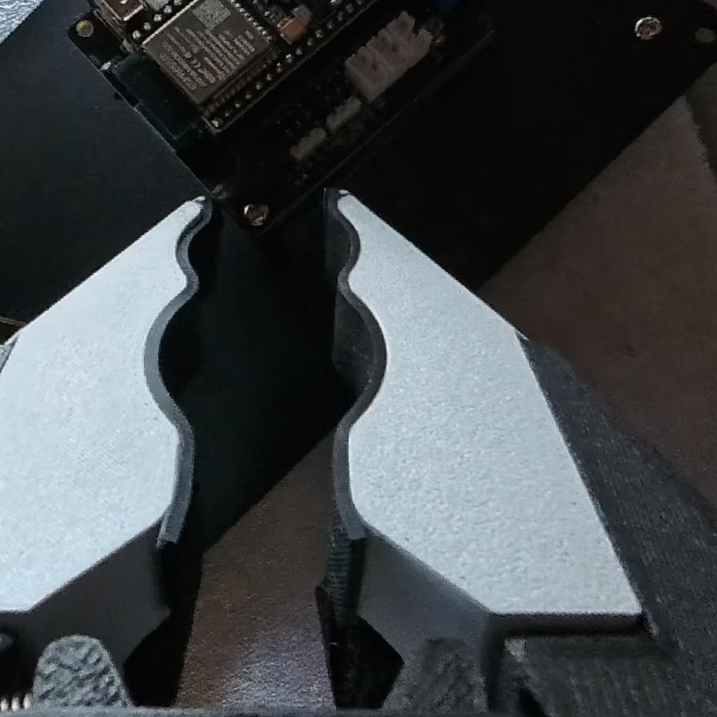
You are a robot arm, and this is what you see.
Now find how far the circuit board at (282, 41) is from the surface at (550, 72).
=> 2.3 inches
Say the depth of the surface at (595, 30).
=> 5.9 inches
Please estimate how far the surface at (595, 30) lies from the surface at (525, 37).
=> 0.6 inches
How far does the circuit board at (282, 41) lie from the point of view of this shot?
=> 4.9 inches
